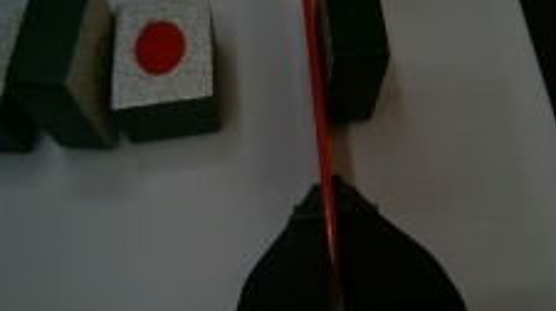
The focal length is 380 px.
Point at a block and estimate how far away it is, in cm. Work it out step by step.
Pixel: (166, 75)
Endpoints: (115, 72), (213, 65)
Apparent size = sqrt((213 - 115)^2 + (72 - 65)^2) = 98 px
True size: about 3.2 cm
Depth = focal length * true size / apparent size = 380 * 3.2 / 98 = 12.4 cm
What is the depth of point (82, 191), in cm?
13.2
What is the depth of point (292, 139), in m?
0.141
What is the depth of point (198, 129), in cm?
13.5
